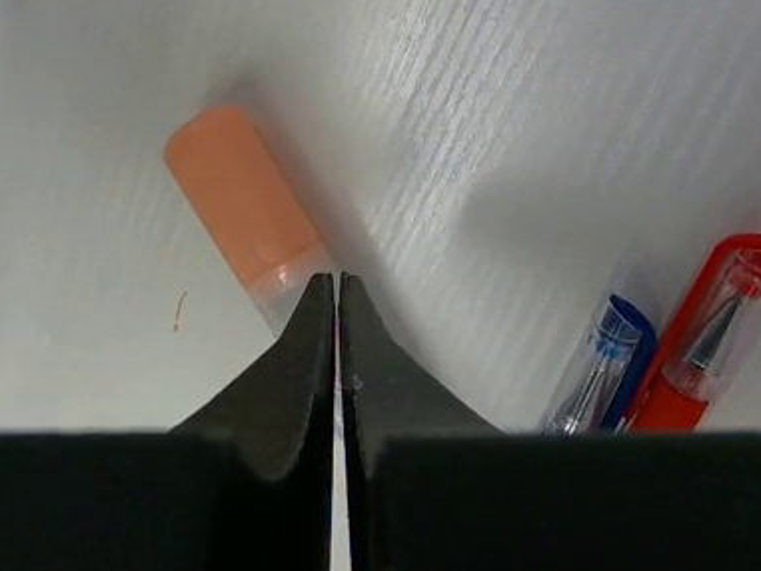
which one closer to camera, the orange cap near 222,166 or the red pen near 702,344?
the red pen
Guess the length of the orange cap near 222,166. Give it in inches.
1.6 in
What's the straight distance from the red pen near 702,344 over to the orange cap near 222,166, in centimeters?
11.0 cm
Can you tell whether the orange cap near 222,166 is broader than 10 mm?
yes
